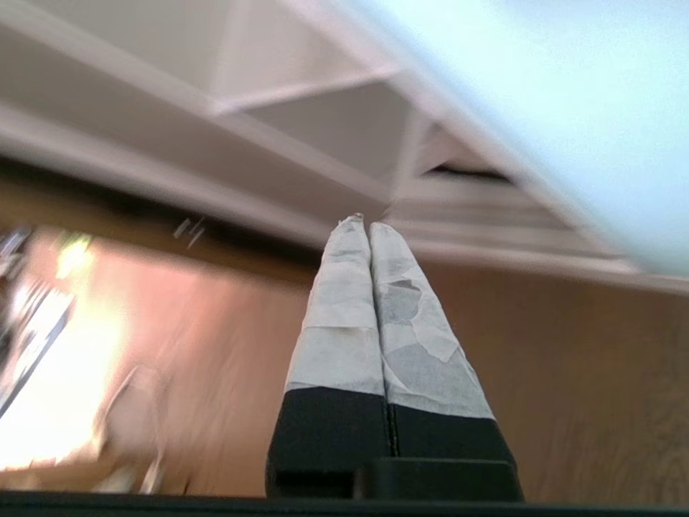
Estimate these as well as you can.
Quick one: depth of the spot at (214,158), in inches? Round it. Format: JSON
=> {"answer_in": 28}
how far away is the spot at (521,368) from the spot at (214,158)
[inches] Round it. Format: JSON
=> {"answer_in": 25}
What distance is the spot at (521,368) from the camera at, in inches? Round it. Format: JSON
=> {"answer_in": 32}
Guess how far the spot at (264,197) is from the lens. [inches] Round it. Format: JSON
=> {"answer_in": 31}
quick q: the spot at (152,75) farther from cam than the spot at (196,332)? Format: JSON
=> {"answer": false}
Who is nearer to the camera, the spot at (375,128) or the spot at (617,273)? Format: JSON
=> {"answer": "spot at (617,273)"}
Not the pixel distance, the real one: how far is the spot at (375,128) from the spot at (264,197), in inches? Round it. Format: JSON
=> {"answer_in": 11}
